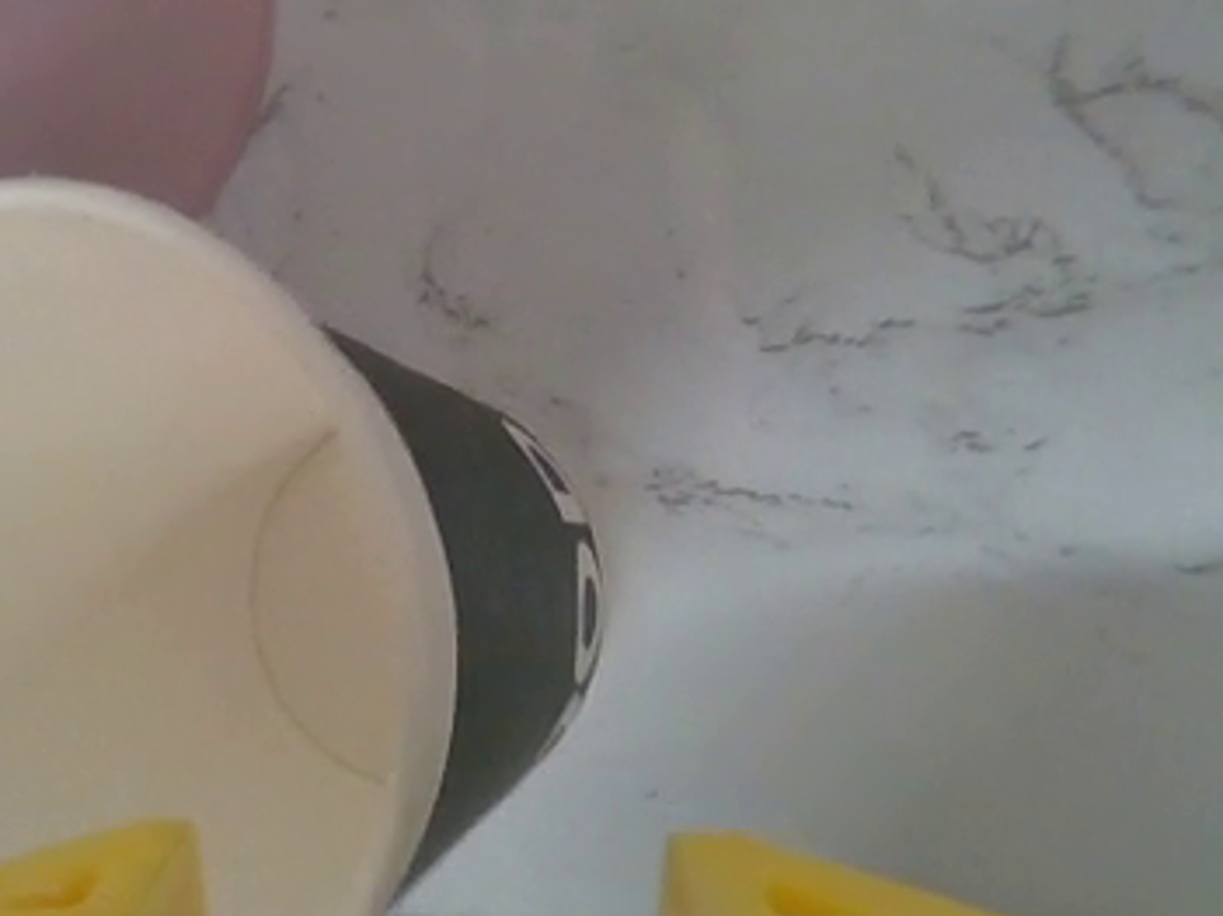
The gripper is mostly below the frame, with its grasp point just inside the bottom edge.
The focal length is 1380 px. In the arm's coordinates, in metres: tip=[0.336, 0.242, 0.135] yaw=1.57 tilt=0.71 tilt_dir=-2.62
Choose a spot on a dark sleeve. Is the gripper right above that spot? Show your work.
Dark sleeve: pixel (513, 569)
Going straight down, the gripper lands at: (762, 718)
Gap right in the picture ≈ -0.016 m
Gap up in the picture ≈ 0.022 m
Picture right, in the arm's axes = (cos(yaw), sin(yaw)) = (cos(1.57), sin(1.57)) = (0.001, 1.000)
Picture up, in the arm's axes = (-sin(yaw), cos(yaw)) = (-1.000, 0.001)
Move = gap right * picture right + gap up * picture up = -0.016 * (0.001, 1.000) + 0.022 * (-1.000, 0.001) = (-0.022, -0.016) m
Target = tip + move = (0.336, 0.242) + (-0.022, -0.016) = (0.314, 0.226) m
Length of the move = sqrt((-0.022)^2 + (-0.016)^2) = 0.027 m
Lined up (within 0.02 m)? 0.027 >= 0.02, so no
